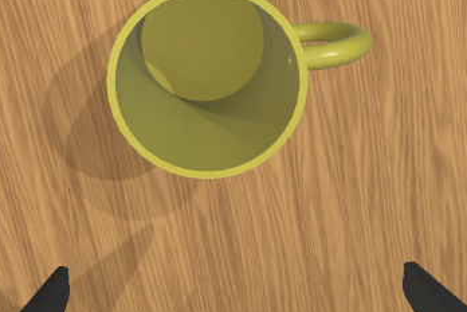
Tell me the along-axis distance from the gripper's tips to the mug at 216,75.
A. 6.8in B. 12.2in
A.
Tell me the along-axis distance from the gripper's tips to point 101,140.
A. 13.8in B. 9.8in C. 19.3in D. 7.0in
D.
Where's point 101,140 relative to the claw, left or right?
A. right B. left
B.
